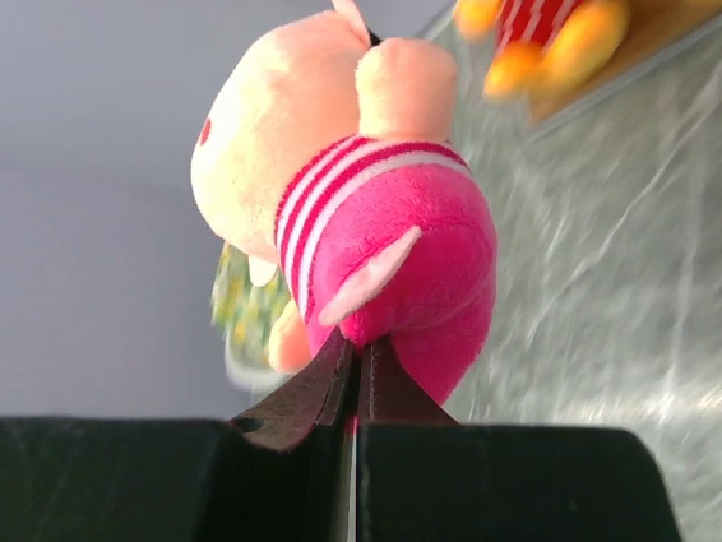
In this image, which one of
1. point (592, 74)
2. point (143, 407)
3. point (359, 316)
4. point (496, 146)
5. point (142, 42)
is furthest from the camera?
point (143, 407)

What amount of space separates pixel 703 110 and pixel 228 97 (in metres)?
0.306

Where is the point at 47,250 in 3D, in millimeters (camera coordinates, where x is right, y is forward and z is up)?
(-480, 780, 31)

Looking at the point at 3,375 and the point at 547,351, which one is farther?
the point at 3,375

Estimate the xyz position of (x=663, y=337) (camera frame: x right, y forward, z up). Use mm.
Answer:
(193, 310, -42)

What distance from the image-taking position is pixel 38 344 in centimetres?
72.9

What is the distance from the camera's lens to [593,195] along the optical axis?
1.227 ft

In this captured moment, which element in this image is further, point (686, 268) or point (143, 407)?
point (143, 407)

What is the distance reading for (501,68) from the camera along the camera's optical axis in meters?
0.369

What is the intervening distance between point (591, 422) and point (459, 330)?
256mm

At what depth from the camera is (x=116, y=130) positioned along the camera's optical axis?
2.547 ft

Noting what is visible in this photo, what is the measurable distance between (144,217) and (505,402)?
71.9cm

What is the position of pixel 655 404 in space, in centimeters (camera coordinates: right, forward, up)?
(18.5, 30.6, -8.4)

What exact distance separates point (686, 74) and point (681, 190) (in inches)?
3.29

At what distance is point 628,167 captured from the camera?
1.164 feet

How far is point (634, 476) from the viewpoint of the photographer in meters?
0.031

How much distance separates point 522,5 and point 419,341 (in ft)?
1.076

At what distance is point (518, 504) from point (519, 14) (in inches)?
15.94

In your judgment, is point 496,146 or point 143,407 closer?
point 496,146

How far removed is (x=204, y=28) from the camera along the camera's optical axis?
611 mm

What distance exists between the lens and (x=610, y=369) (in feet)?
1.100

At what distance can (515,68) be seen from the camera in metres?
0.364

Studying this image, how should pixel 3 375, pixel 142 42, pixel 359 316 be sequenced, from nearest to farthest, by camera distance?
pixel 359 316, pixel 142 42, pixel 3 375
